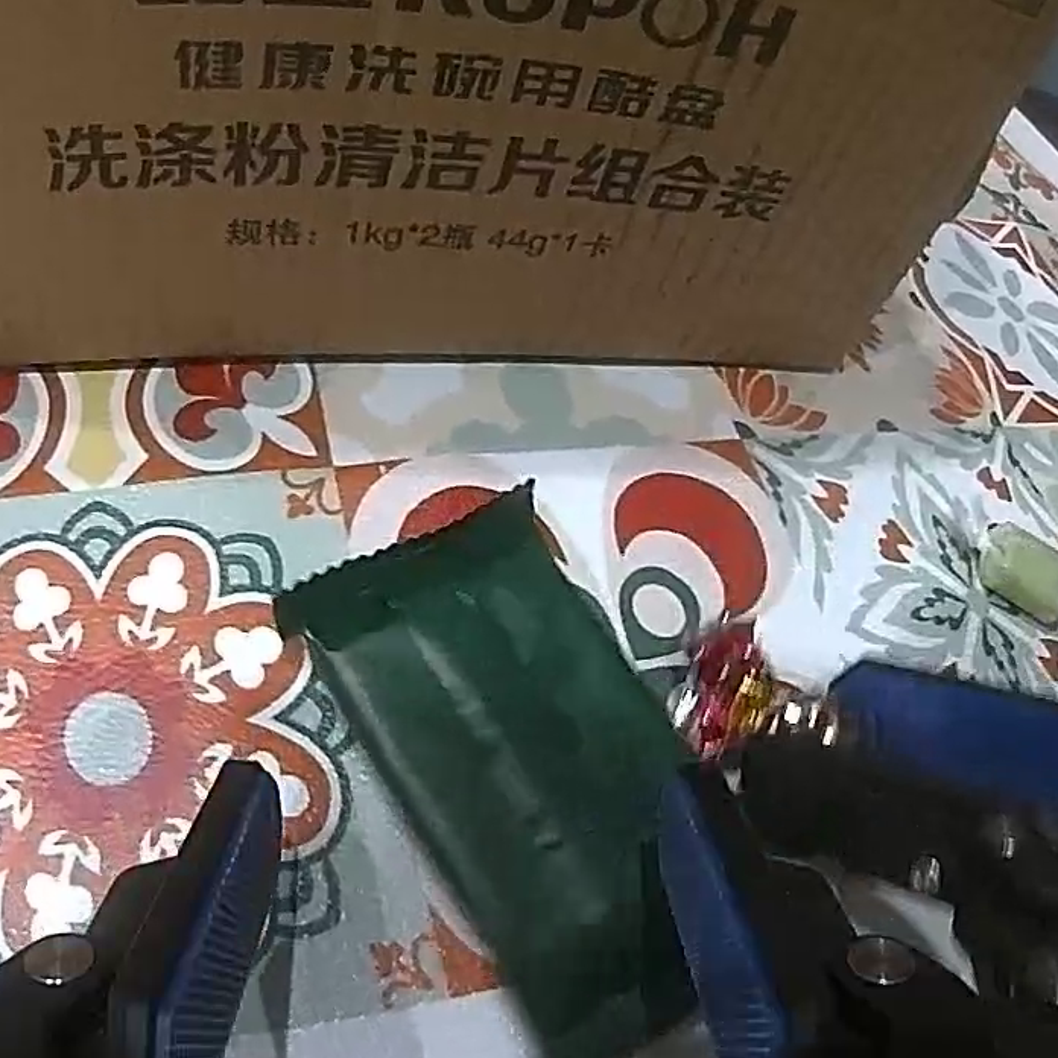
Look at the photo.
A grasp on the dark green snack packet seen at column 484, row 683 requires a jaw opening of about 1.7 inches.
Measured from the camera, the dark green snack packet seen at column 484, row 683 is 5.7 inches away.
